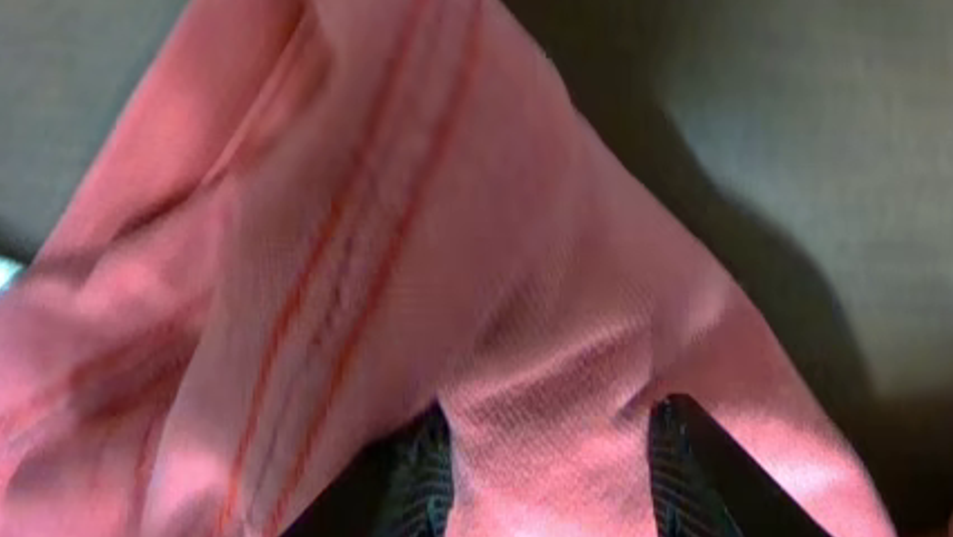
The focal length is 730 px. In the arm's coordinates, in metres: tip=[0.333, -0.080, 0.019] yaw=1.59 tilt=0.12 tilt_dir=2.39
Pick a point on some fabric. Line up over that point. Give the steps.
Fabric: at (363, 242)
Where the gripper would land: (539, 396)
Gap right in the image ≈ -0.023 m
Gap up in the image ≈ 0.023 m
Image right, in the arm's axes = (cos(yaw), sin(yaw)) = (cos(1.59), sin(1.59)) = (-0.019, 1.000)
Image up, in the arm's axes = (-sin(yaw), cos(yaw)) = (-1.000, -0.019)
Move = gap right × image right + gap up × image up = -0.023 × (-0.019, 1.000) + 0.023 × (-1.000, -0.019) = (-0.023, -0.023) m
Goal = tip + move = (0.333, -0.080) + (-0.023, -0.023) = (0.310, -0.103) m
Length of the move = √((-0.023)² + (-0.023)²) = 0.033 m
Lined up before moving (within 0.02 m)? 0.033 ≥ 0.02, so no
